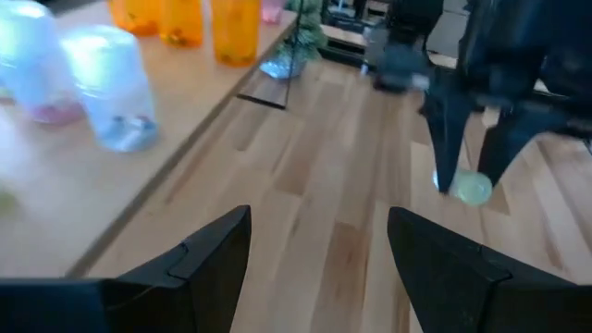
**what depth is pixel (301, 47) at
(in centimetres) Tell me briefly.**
It's 47.6 centimetres away.

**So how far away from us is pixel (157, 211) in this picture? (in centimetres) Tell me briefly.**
Depth: 32.1 centimetres.

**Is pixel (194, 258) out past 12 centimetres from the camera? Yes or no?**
No.

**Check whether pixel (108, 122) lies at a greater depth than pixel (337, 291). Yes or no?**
No.

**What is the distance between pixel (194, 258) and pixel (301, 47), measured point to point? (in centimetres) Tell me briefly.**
I get 46.3 centimetres.

